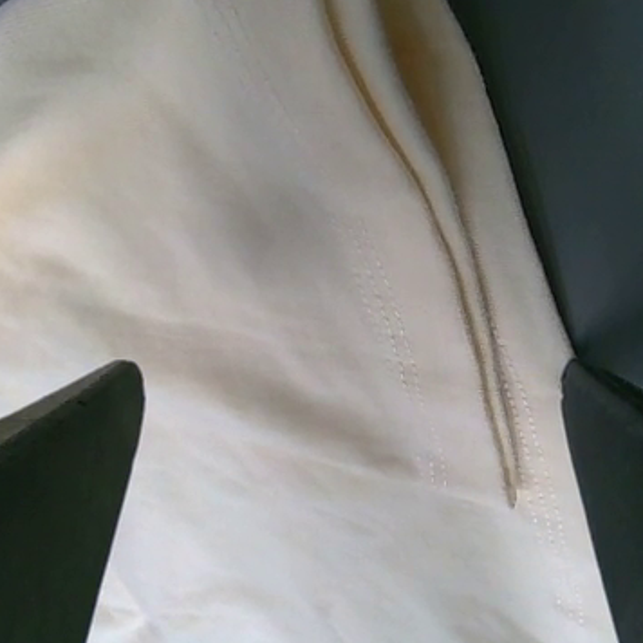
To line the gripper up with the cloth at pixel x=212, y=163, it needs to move 28mm left.
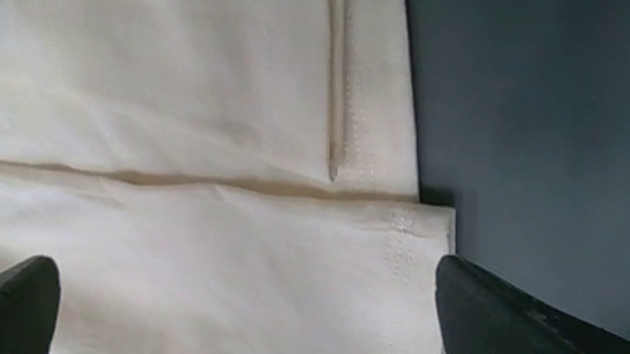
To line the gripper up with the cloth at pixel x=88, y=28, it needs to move 51mm left.
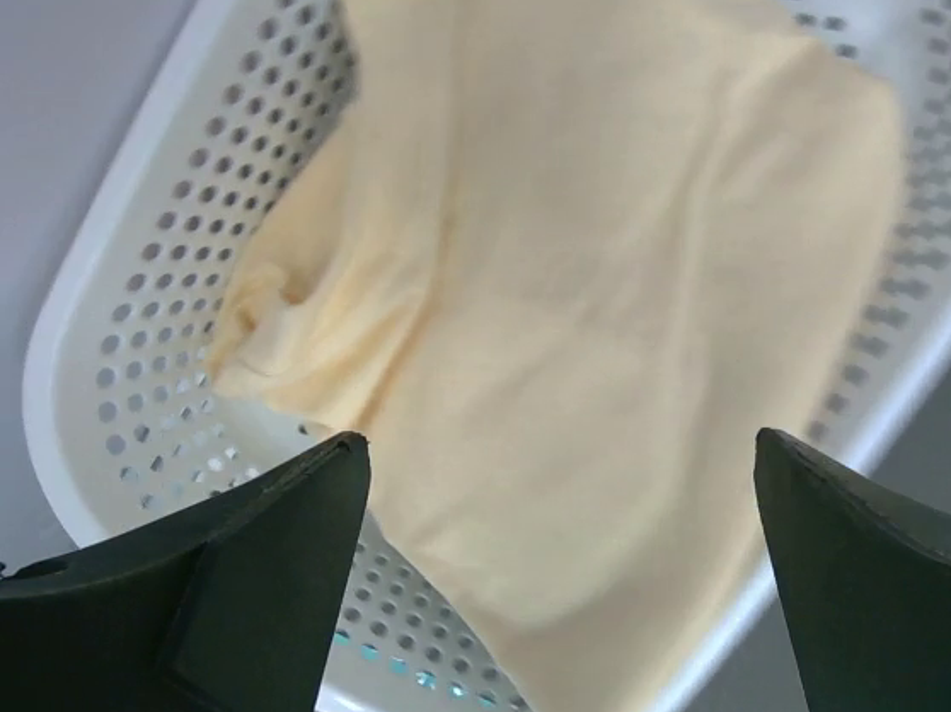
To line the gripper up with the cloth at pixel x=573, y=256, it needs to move 5mm right.
